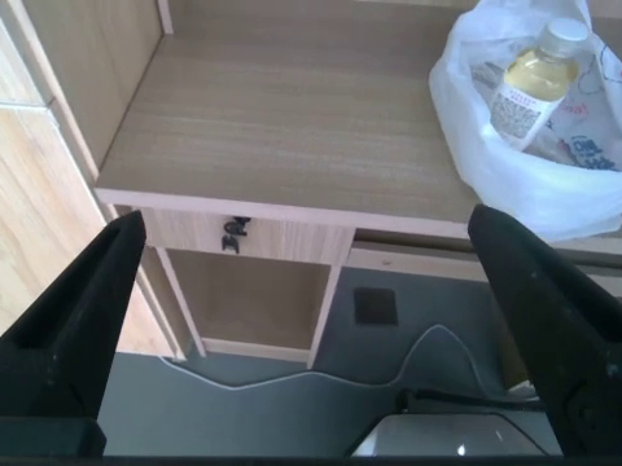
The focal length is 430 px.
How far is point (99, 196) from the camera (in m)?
0.491
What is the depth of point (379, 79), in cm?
59.0
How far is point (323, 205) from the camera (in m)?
0.465
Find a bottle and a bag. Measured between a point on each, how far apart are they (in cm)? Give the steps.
Bottle: at (529, 95), depth ≈ 39.7 cm
Bag: at (566, 198), depth ≈ 37.5 cm
Gap in the image plane ≈ 10.0 cm
Depth gap = 39.7 - 37.5 = 2.2 cm
Straight-line distance = √(gap in the image plane² + depth gap²) = √(10.0² + 2.2²) = 10.2 cm
